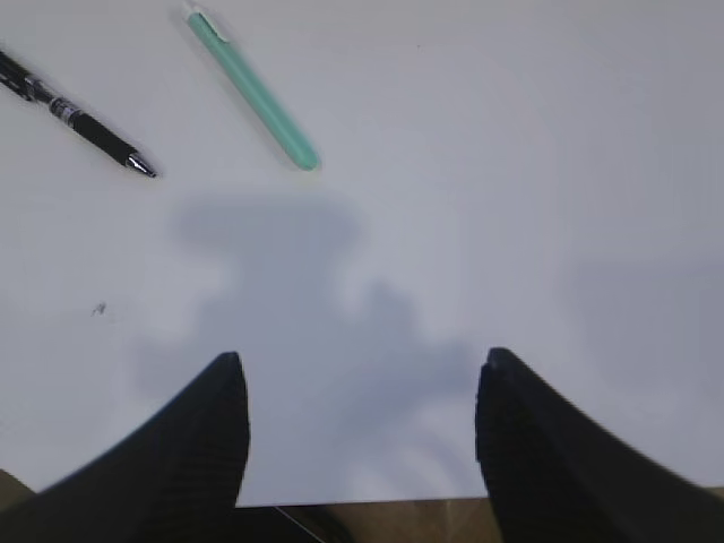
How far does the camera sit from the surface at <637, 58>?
322 millimetres
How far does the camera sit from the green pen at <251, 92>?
308 millimetres
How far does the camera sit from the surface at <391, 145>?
310 millimetres
